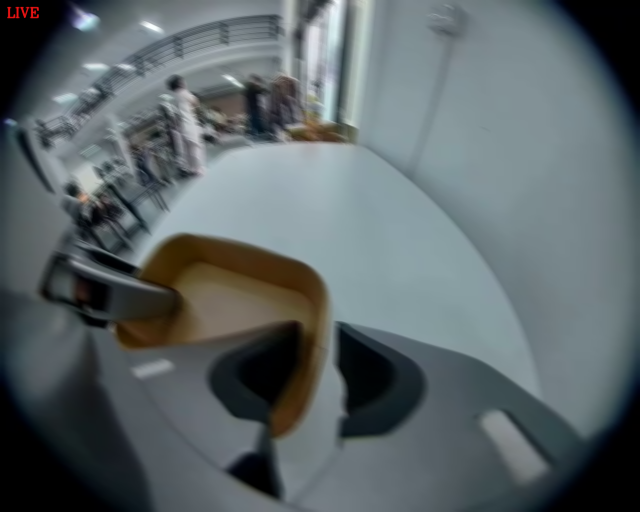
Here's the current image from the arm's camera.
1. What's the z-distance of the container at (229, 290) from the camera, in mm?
132 millimeters
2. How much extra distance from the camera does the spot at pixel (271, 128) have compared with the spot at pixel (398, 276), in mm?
2633 millimeters
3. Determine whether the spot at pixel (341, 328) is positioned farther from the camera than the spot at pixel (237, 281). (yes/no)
no
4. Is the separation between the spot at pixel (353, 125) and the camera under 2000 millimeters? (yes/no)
yes
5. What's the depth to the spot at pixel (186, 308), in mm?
121 millimeters
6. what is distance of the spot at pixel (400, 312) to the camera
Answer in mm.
144 millimeters
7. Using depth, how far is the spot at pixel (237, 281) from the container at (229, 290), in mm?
12 millimeters
